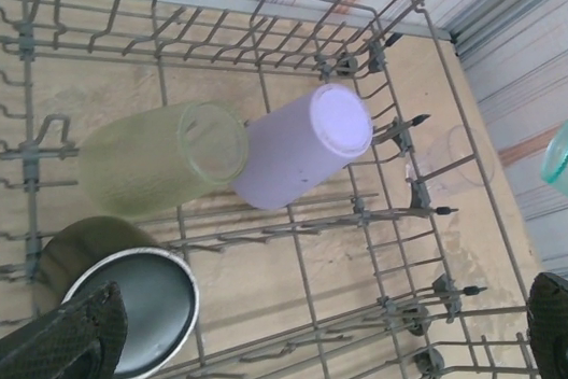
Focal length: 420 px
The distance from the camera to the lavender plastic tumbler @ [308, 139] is 0.309 metres.
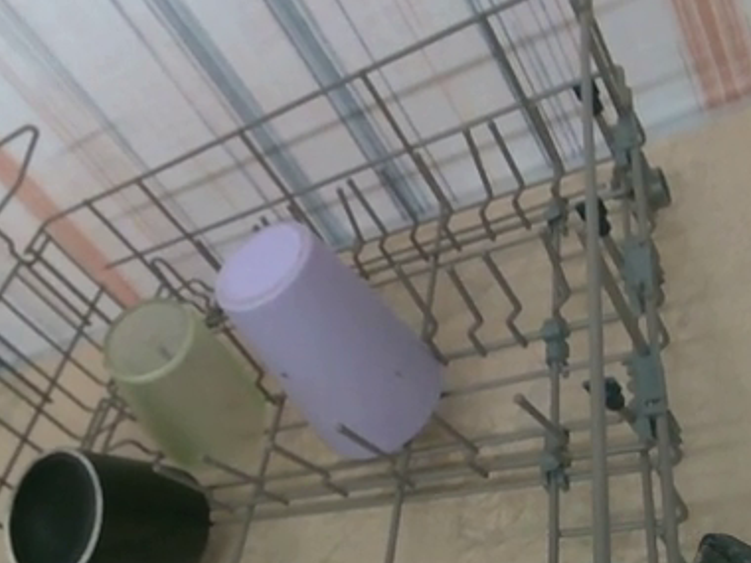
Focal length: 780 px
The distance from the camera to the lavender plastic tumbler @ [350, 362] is 0.410 metres.
